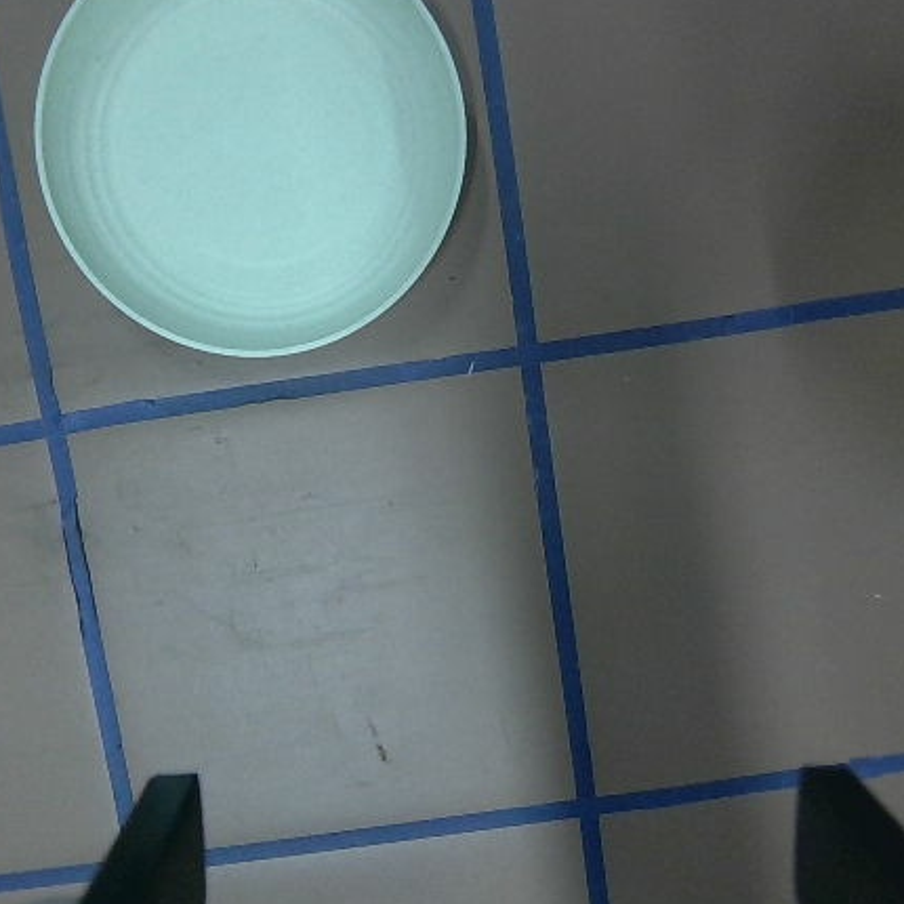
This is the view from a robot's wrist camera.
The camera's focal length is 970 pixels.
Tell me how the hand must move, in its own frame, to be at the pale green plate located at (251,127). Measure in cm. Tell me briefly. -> The fingertips need to go 9.3 cm to the left, 17.7 cm up and 32.9 cm forward.
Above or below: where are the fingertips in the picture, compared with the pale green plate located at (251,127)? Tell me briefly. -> The fingertips appear below the pale green plate located at (251,127) in the picture.
